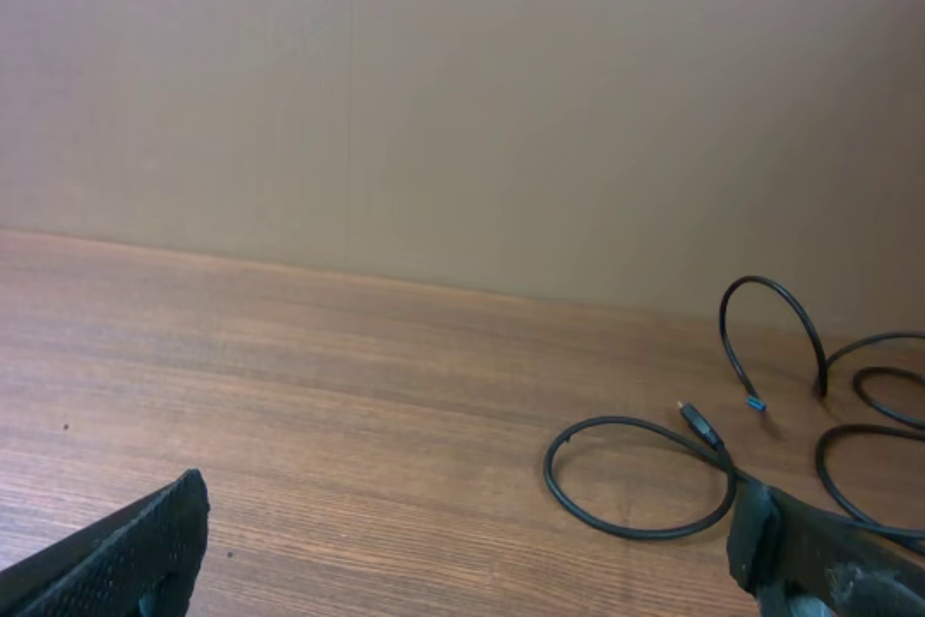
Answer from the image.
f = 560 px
The straight-line distance between the gripper tips and the small plug at (x=698, y=422) is 37.0 centimeters.
